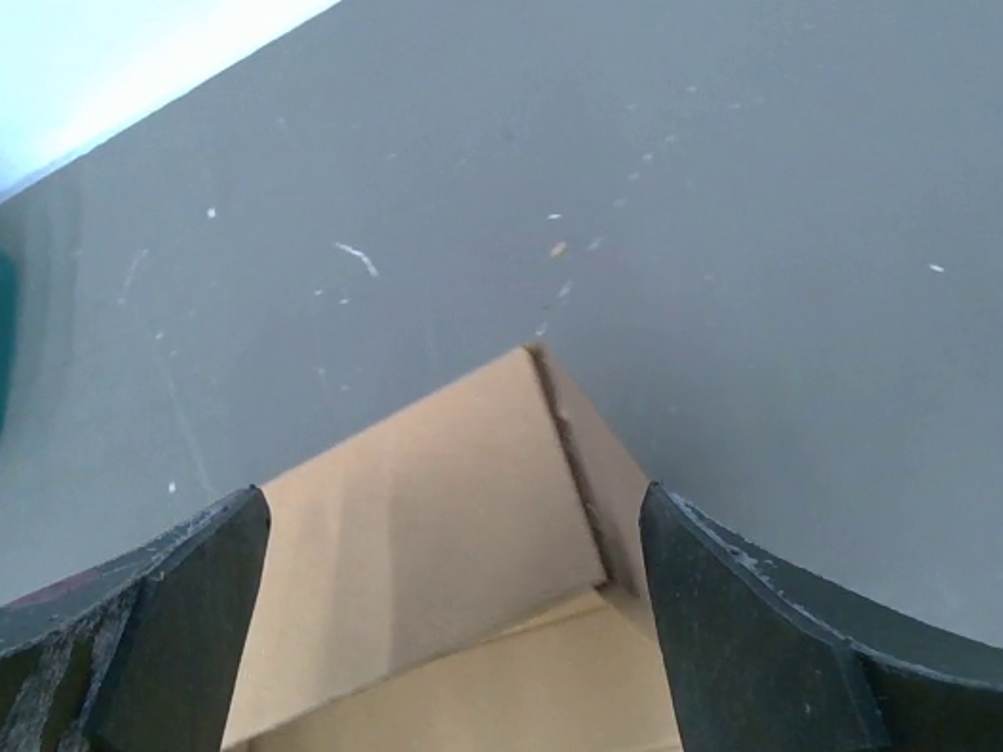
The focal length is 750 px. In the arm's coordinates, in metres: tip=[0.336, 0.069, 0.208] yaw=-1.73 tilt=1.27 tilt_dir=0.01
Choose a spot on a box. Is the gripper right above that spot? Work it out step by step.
Box: pixel (454, 686)
Where the gripper would land: (668, 593)
Gap right in the image ≈ -0.099 m
Gap up in the image ≈ -0.037 m
Image right, in the arm's axes = (cos(yaw), sin(yaw)) = (cos(-1.73), sin(-1.73)) = (-0.159, -0.987)
Image up, in the arm's axes = (-sin(yaw), cos(yaw)) = (0.987, -0.159)
Move = gap right · image right + gap up · image up = -0.099 · (-0.159, -0.987) + (-0.037) · (0.987, -0.159) = (-0.021, 0.104) m
Target = tip + move = (0.336, 0.069) + (-0.021, 0.104) = (0.315, 0.173) m
Length of the move = √((-0.021)² + 0.104²) = 0.106 m
Lined up (within 0.02 m)? 0.106 ≥ 0.02, so no
